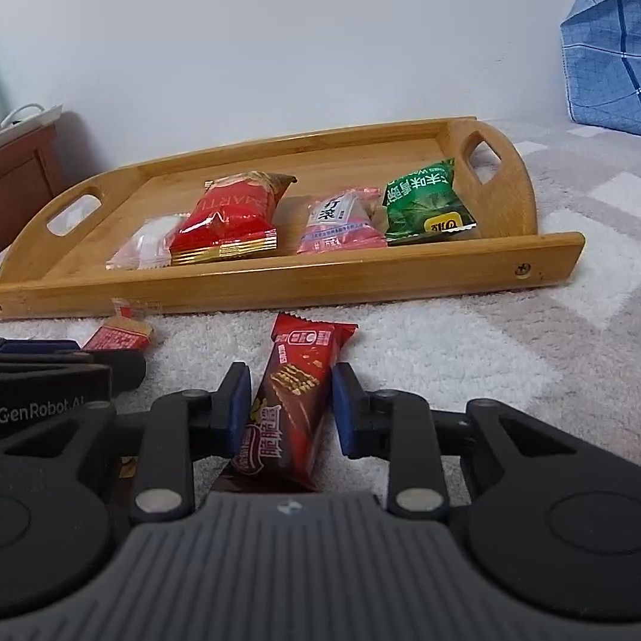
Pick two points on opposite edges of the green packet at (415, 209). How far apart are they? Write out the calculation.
Physical size ≈ 3.9 cm
Endpoints: (388, 220), (457, 194)
Apparent size = √((457 − 388)² + (220 − 194)²) = 74 px
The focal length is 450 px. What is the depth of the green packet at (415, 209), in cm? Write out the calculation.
Distance from the camera = focal length × physical size / apparent size = 450 × 3.9 / 74 = 23.7 cm
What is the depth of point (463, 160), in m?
0.313
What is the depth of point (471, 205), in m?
0.259
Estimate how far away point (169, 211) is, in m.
0.358
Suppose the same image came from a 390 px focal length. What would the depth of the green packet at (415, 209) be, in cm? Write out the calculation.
Distance from the camera = focal length × physical size / apparent size = 390 × 3.9 / 74 = 20.6 cm
